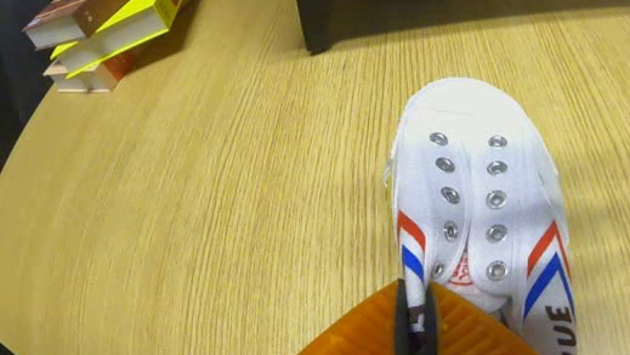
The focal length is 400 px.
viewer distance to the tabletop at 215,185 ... 29 centimetres
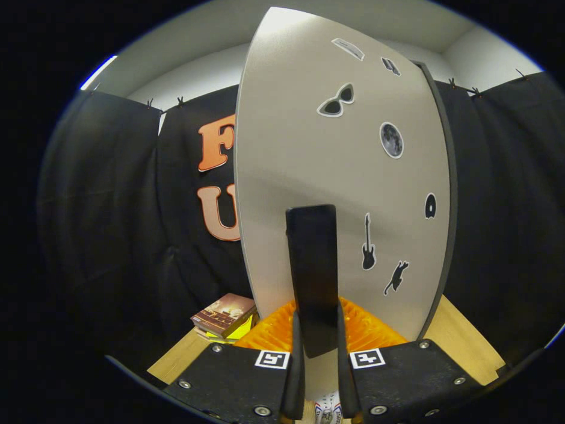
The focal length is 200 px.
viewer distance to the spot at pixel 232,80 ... 113 centimetres
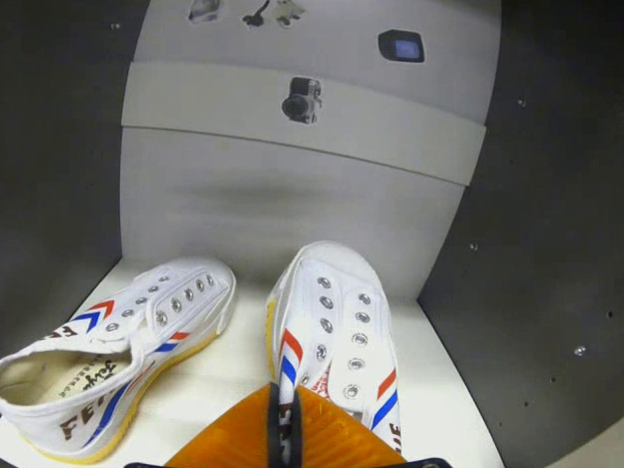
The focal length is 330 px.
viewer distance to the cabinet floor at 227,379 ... 21 centimetres
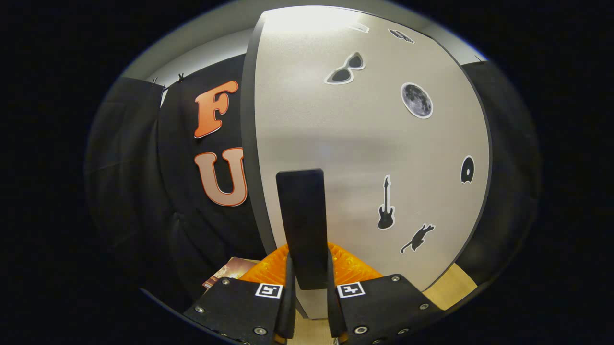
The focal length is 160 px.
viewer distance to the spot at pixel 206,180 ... 79 centimetres
